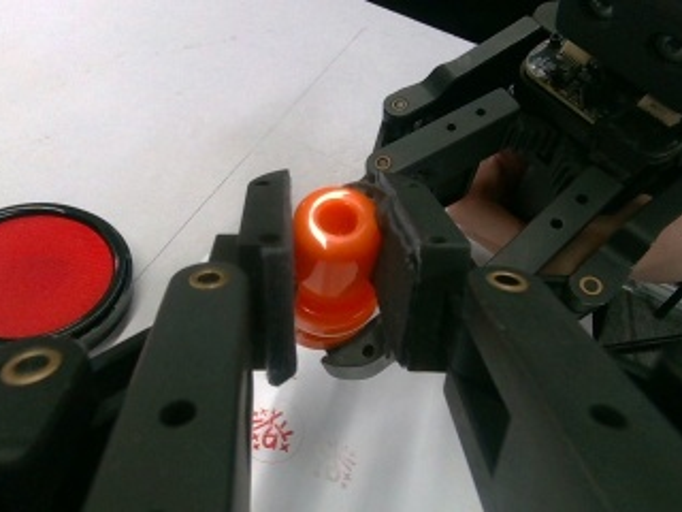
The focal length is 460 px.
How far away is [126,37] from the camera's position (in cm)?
29.1

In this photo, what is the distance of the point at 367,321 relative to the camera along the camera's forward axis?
0.111m

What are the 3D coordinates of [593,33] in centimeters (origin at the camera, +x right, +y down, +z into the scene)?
(6.1, -5.4, 11.7)

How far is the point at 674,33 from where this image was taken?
0.101 meters

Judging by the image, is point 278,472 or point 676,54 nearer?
point 676,54

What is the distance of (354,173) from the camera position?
0.877ft

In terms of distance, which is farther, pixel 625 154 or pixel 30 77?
pixel 30 77

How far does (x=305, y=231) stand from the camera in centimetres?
9.4

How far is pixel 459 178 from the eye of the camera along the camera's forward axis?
16.6cm

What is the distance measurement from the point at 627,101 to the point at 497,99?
3.2cm

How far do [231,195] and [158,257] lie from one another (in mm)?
53

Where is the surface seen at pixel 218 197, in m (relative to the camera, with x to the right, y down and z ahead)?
(-0.061, -0.029, 0.225)

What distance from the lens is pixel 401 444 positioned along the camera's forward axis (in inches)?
6.80

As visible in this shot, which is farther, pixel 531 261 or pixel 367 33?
pixel 367 33

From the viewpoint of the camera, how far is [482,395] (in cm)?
7.5

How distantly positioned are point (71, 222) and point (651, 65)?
192 millimetres

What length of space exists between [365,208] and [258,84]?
23.3 cm

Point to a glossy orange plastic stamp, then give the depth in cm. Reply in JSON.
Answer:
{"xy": [335, 265], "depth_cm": 9.5}
